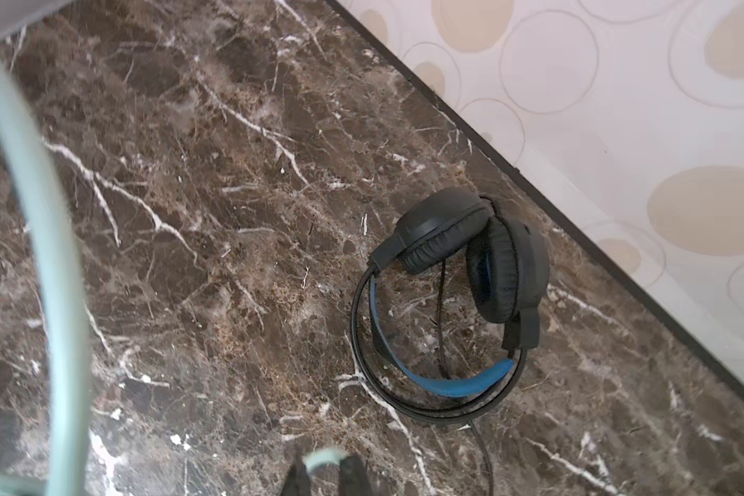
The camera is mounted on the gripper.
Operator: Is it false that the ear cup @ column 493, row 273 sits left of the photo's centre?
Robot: yes
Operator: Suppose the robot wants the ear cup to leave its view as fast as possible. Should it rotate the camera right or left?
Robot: left
